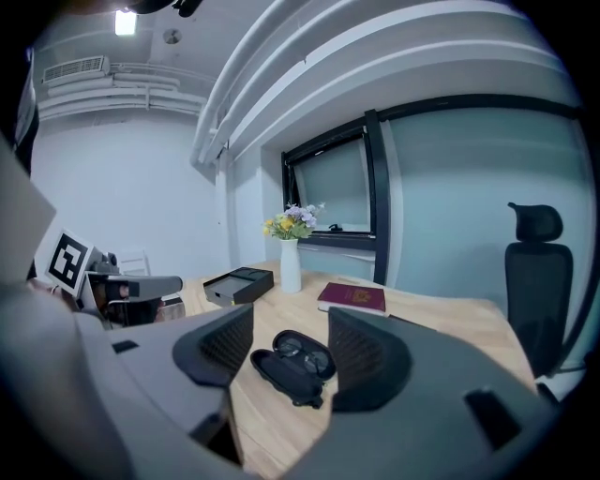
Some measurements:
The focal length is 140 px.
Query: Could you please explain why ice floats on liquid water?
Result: Ice floats because water expands as it freezes, making ice less dense than liquid water.
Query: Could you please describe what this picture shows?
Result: A gripper's two dark-padded jaws reach over a wooden table holding an open glasses case, a vase of flowers, a dark box and a dark red book-like item, with windows and an office chair beyond.
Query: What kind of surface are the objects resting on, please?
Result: They are resting on a light wooden table.
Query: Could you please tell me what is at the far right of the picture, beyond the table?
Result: A black office chair
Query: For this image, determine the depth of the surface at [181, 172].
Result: Somewhere near 4.9 feet.
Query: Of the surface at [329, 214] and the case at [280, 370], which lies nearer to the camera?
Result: The case at [280, 370], by the look of it.
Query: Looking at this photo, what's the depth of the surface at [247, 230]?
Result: Around 5.1 feet.
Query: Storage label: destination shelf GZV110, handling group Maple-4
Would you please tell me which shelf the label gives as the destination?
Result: GZV110
